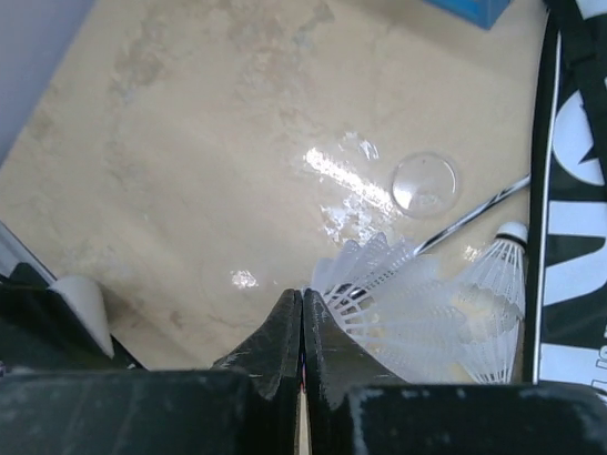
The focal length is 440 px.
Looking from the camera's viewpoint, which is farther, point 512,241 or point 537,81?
point 537,81

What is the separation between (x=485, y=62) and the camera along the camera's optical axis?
0.42 meters

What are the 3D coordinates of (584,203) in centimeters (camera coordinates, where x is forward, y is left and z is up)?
(34.7, -22.6, 1.9)

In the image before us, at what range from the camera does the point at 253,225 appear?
48.5 centimetres

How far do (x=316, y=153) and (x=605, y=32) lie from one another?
0.27m

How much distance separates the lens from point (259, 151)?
500 mm

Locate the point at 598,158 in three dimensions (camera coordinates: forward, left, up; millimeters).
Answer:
(348, -237, 56)

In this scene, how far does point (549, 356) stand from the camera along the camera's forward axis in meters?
0.33

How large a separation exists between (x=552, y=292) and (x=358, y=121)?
0.806ft

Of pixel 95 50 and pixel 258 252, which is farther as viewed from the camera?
pixel 95 50

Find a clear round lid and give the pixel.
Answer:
[424,184]

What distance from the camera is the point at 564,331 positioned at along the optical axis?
1.090 ft

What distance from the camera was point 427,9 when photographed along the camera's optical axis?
45.6 centimetres

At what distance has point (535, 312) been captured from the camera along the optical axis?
0.34 metres

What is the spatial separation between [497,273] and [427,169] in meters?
0.13

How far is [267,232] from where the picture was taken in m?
0.48

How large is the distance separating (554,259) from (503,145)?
4.64 inches

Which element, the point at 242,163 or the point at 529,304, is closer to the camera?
the point at 529,304
